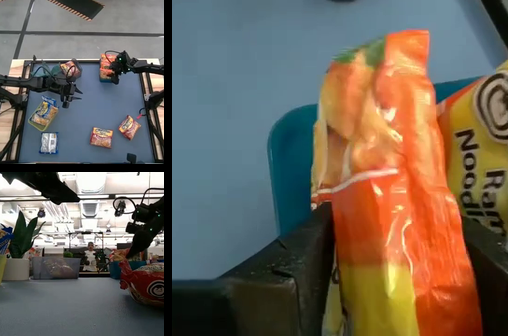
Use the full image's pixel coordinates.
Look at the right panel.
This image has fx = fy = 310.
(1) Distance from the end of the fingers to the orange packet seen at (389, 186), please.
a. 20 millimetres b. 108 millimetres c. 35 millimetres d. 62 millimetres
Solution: c
